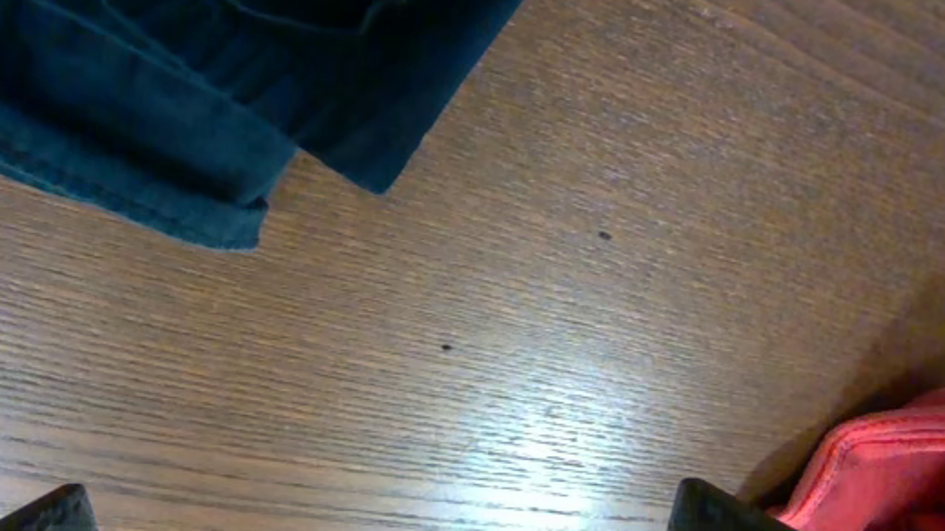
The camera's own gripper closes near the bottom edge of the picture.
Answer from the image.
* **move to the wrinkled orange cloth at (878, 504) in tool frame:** 18.3 cm right / 9.0 cm down / 9.2 cm forward
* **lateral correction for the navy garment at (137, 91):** 4.2 cm left
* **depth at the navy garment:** 10.0 cm
